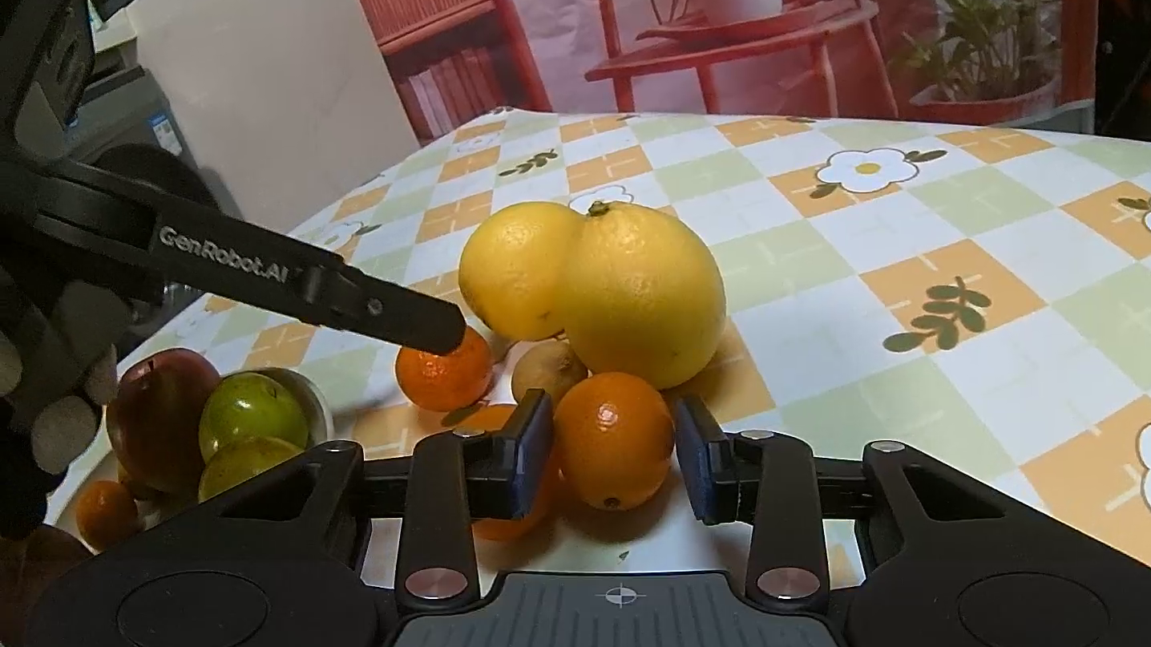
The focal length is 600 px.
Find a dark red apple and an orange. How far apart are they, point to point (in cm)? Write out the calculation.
Dark red apple: at (153, 418), depth ≈ 18.6 cm
Orange: at (611, 422), depth ≈ 13.3 cm
Difference across the image ≈ 19.0 cm
Depth difference = 18.6 − 13.3 = 5.3 cm
Straight-line distance = √(difference across the image² + depth difference²) = √(19.0² + 5.3²) = 19.7 cm
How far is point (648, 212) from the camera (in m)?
0.189
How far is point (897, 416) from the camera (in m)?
0.161
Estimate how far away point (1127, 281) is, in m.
0.164
